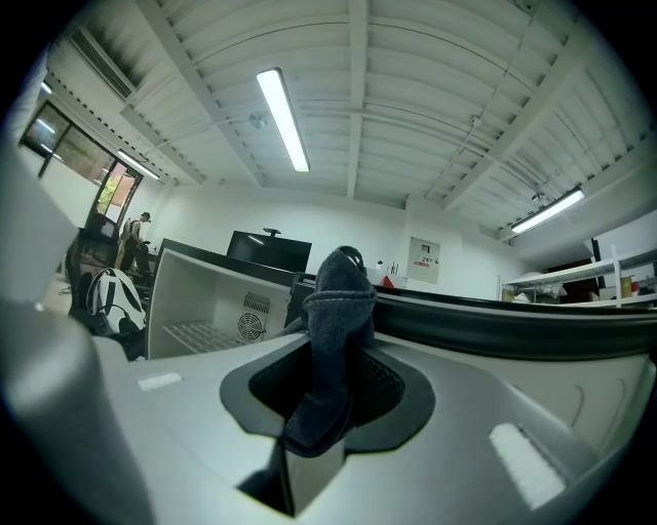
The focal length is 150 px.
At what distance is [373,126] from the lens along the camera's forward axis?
4.398ft

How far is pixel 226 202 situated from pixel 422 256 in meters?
3.66

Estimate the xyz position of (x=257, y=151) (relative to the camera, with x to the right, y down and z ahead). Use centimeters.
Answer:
(-117.5, -172.2, 202.1)

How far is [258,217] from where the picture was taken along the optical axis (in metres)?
2.55

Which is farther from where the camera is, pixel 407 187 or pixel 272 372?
pixel 407 187

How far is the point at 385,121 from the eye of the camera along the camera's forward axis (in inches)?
48.67

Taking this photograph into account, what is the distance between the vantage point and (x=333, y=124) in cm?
142.1

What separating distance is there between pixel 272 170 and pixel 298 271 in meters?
1.96

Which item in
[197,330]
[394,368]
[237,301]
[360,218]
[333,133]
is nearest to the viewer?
[394,368]

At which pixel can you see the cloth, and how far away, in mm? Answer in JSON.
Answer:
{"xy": [339, 309], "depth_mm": 88}

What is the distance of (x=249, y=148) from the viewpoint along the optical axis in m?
1.97

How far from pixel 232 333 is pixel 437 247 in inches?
99.37

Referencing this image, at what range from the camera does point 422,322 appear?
88 mm

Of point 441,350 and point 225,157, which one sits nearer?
point 441,350

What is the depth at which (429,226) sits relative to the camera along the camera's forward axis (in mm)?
2118

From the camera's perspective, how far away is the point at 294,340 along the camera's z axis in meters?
0.09

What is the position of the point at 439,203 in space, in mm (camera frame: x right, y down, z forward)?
(1801, -937, 2188)

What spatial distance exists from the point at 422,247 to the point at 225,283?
7.641 ft
